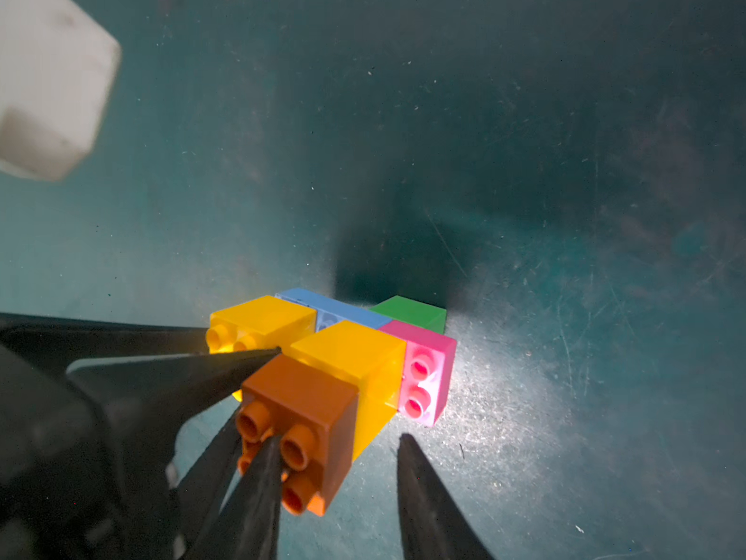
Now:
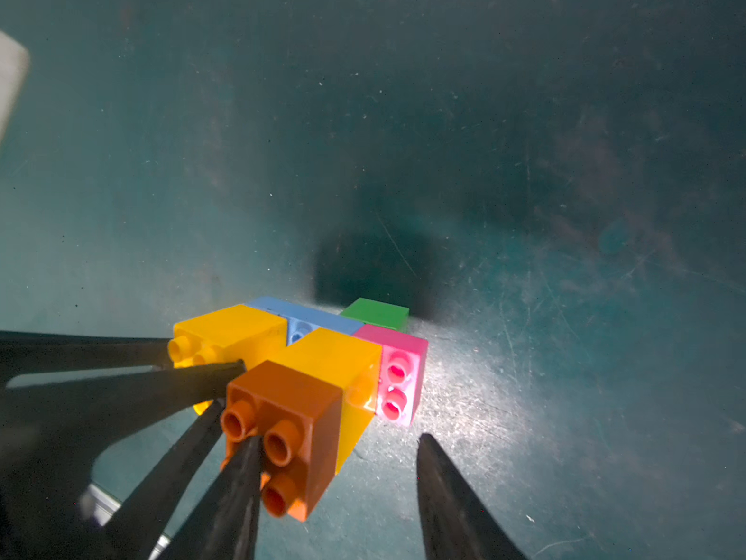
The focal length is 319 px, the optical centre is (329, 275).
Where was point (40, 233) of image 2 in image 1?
[74, 222]
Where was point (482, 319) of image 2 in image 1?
[536, 322]
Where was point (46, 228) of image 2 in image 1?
[80, 218]
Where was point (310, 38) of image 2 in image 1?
[360, 24]
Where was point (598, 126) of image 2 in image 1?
[680, 121]
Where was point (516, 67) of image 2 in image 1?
[588, 56]
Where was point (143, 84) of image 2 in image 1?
[181, 73]
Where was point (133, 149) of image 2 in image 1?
[169, 139]
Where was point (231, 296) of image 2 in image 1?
[267, 291]
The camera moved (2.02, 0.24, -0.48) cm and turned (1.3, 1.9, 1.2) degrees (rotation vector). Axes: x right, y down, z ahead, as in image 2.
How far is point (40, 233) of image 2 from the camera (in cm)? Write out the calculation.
Same point in image 1: (74, 222)
Lens distortion: small
With the camera's turn undone = (74, 222) rotated by (-1.3, -1.9, -1.2) degrees = (56, 234)
Parallax in x = 56 − 40 = 16 px
Pixels from centre = 56 − 329 = -273 px
Depth = (focal length × move right − pixels from centre × move ahead) ÷ parallax = (319 × 2.02 − (-273) × (-0.48)) ÷ 16 = (644.38 − 131.04) ÷ 16 = 513.34 ÷ 16 = 32.1 cm
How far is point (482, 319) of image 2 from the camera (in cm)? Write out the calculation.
Same point in image 1: (536, 322)
Lens distortion: small
With the camera's turn undone = (536, 322) rotated by (-1.3, -1.9, -1.2) degrees = (523, 324)
Parallax in x = 523 − 482 = 41 px
Pixels from centre = 523 − 329 = 194 px
Depth = (focal length × move right − pixels from centre × move ahead) ÷ parallax = (319 × 2.02 − 194 × (-0.48)) ÷ 41 = (644.38 − (-93.12)) ÷ 41 = 737.5 ÷ 41 = 18.0 cm
